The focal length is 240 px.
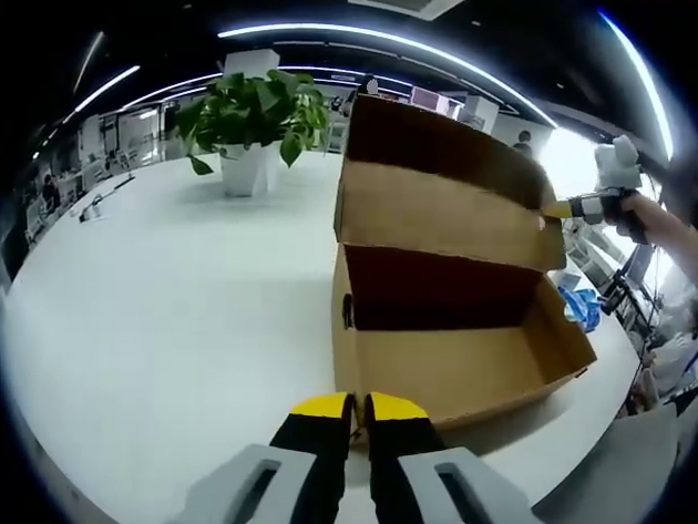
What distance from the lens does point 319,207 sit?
1.581 feet

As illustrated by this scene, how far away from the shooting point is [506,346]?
9.14 inches

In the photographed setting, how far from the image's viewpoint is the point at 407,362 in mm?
206

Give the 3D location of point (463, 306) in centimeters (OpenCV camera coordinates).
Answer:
(13.3, 4.9, 24.4)

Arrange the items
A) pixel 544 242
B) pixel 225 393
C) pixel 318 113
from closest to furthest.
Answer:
pixel 225 393 → pixel 544 242 → pixel 318 113

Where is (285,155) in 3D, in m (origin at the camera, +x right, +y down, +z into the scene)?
(-0.118, -0.197, 0.388)

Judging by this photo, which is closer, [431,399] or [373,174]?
[431,399]

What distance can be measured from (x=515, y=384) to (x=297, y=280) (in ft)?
0.978

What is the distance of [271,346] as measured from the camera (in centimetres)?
21.4

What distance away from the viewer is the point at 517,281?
242mm

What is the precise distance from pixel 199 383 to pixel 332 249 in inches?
10.41

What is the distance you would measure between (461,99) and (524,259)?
6.685m

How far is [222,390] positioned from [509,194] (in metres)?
0.393

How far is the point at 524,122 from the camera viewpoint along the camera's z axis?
139.92 inches

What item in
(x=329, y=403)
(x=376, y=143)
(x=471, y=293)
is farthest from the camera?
(x=471, y=293)

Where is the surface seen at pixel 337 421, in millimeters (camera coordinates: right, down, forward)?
(-5, 61, 75)

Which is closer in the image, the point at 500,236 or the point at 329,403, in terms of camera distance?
the point at 329,403

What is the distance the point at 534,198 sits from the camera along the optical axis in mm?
247

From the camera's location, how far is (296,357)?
209 millimetres

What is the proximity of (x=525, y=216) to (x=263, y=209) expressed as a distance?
0.460 m

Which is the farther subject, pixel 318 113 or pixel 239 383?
pixel 318 113

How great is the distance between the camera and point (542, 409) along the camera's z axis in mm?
170

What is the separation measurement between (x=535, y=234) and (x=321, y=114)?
483mm
